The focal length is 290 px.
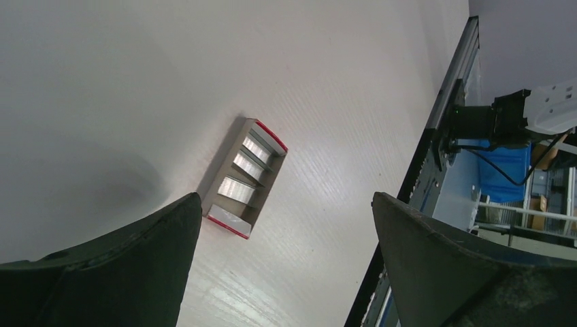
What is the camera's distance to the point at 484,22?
0.68 metres

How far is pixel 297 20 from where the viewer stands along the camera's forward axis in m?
0.22

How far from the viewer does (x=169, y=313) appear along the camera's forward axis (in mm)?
108

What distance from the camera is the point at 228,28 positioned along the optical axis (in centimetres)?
17.4

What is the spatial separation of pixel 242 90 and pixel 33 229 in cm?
12.4

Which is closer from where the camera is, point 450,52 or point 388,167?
point 388,167

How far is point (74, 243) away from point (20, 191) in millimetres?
30

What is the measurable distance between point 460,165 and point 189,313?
0.69 m

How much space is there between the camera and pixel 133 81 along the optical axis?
13.7cm

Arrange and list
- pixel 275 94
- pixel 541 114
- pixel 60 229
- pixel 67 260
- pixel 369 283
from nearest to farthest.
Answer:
pixel 67 260 → pixel 60 229 → pixel 275 94 → pixel 369 283 → pixel 541 114

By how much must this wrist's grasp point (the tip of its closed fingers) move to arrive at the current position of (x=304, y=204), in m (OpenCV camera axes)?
(0.013, 0.014, 0.097)

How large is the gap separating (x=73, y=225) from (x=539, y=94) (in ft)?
1.86

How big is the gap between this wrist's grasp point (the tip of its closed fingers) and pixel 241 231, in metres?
0.05

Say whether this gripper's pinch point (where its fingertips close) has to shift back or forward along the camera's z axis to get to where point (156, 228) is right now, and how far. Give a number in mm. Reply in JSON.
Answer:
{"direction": "back", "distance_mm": 51}

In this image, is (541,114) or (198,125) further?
(541,114)

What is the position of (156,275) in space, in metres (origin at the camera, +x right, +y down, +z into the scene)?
(-0.045, 0.037, 0.098)

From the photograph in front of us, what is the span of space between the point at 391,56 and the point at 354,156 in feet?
0.46

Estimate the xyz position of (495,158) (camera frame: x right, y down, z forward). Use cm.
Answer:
(56.4, -2.1, 80.1)

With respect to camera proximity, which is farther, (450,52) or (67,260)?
(450,52)

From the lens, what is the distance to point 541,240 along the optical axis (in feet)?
10.97

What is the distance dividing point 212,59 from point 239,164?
0.209ft

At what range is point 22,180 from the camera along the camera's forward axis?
111mm

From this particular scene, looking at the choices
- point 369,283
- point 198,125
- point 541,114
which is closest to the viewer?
point 198,125

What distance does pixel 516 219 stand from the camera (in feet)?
11.59

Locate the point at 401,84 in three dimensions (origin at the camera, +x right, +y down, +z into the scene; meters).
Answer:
(0.143, -0.106, 0.379)

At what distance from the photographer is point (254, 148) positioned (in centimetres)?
19.2

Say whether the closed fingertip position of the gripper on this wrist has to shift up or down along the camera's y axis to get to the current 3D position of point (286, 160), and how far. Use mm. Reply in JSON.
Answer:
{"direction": "up", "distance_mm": 22}
